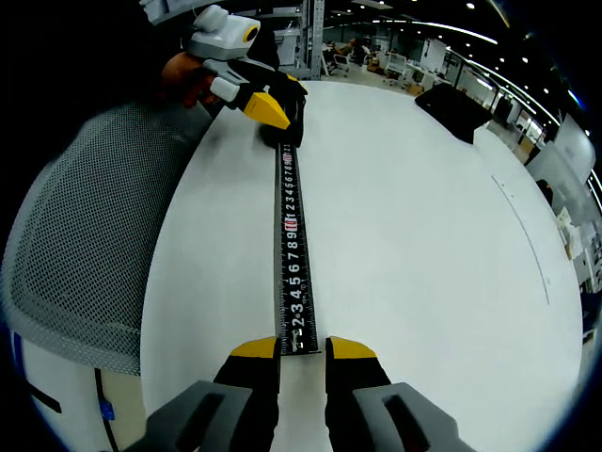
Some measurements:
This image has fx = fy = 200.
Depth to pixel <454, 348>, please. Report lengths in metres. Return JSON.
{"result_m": 0.121}
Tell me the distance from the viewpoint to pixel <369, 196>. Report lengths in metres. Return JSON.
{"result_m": 0.204}
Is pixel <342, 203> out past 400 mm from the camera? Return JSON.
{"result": false}
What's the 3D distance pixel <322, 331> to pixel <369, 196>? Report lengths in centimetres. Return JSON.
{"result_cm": 14.5}
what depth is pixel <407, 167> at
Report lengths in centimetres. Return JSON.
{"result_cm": 23.6}
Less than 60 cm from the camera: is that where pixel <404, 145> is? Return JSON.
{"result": true}
